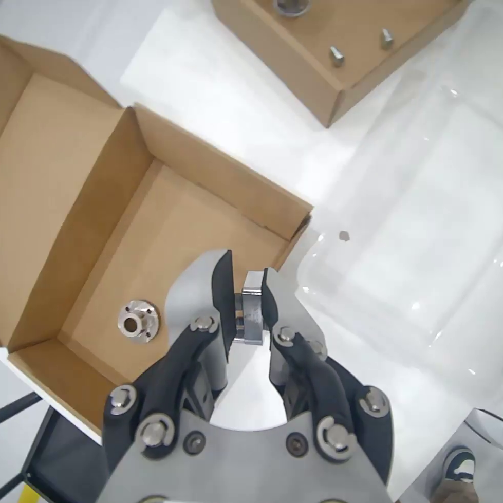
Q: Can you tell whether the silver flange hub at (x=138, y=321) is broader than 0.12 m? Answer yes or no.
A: no
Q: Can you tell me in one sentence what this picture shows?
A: A two-fingered gripper holds a shiny metal part over a white surface, with cardboard boxes containing small metal pieces and a clear plastic tray around it.
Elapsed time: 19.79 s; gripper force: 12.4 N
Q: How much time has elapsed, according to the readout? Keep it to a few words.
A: 19.79 s
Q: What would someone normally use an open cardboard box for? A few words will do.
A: Storing or shipping items
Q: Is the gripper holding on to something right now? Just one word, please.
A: Yes
